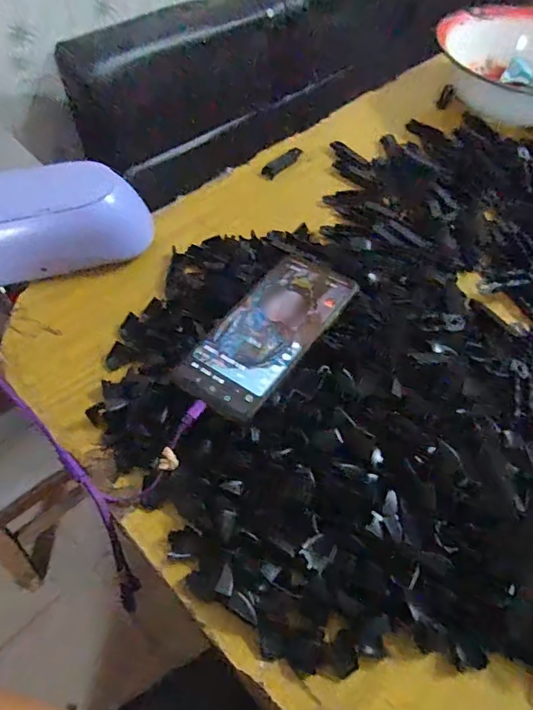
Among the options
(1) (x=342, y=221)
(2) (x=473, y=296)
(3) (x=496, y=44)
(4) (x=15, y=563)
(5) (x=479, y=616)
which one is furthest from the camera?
(4) (x=15, y=563)

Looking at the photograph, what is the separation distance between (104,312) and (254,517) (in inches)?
9.42

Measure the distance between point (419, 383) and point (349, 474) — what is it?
0.092m

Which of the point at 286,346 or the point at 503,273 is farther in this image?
the point at 503,273

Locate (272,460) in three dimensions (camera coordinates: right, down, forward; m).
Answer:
(0.004, 0.075, 0.334)

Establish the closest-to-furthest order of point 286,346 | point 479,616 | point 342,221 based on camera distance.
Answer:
point 479,616
point 286,346
point 342,221

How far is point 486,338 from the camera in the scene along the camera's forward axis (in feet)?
1.328

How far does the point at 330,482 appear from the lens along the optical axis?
322mm

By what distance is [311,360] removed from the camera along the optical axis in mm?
365

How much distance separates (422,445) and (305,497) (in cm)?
9.2

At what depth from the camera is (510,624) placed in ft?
0.966

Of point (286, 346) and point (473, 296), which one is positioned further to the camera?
point (473, 296)

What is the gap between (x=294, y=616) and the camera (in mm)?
295

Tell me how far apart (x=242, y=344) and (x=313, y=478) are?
4.69 inches

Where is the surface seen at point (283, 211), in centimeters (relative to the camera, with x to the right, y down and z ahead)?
(1.9, -16.0, 52.2)

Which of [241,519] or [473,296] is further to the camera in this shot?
[473,296]

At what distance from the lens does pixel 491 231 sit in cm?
50.2

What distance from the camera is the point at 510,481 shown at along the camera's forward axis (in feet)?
1.055

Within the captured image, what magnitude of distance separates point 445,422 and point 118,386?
254 mm

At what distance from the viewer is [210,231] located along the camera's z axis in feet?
1.638

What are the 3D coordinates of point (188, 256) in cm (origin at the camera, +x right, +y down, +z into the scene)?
(-8.0, -10.0, 47.7)

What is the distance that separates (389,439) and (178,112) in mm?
853

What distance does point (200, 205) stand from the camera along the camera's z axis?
1.712 feet
